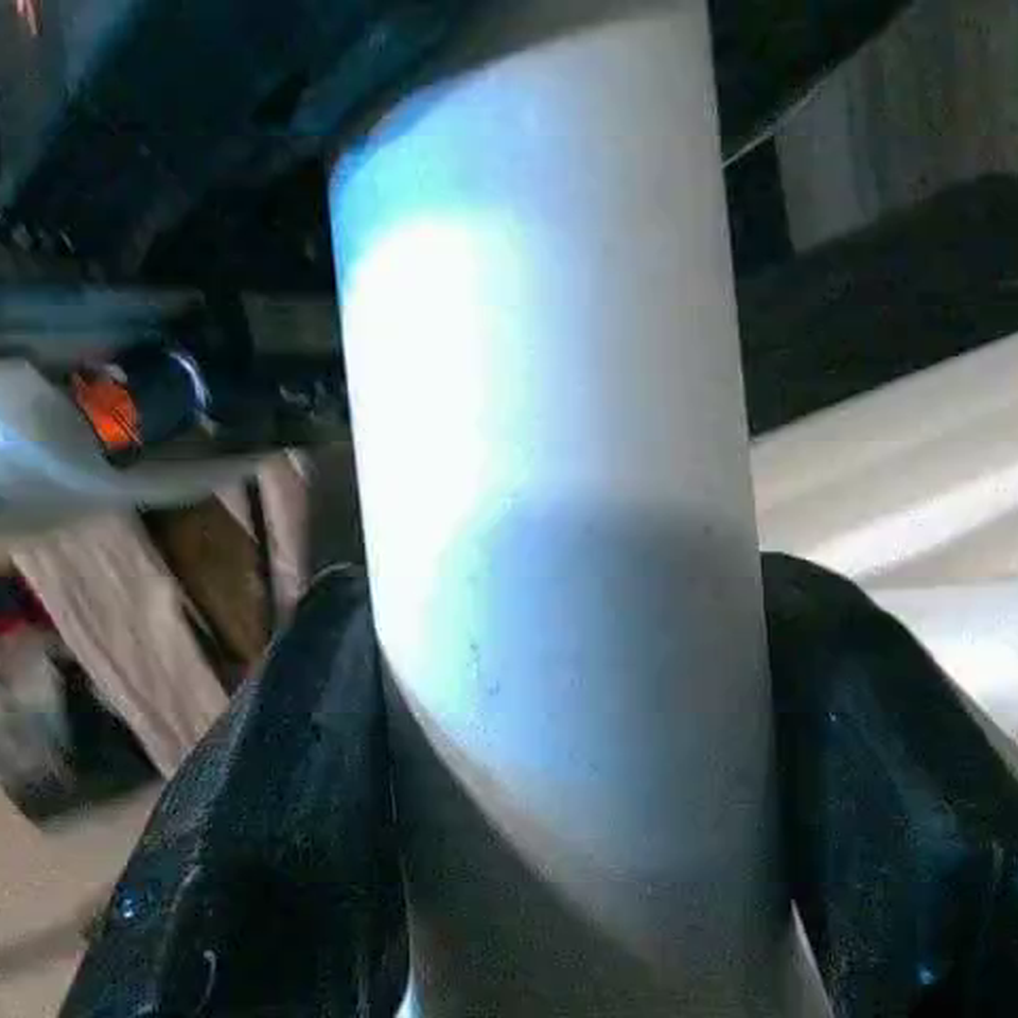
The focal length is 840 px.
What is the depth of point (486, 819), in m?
0.076
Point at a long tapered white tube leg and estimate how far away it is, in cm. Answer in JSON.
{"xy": [531, 206], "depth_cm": 7.3}
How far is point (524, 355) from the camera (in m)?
0.074
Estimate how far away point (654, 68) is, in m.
0.073
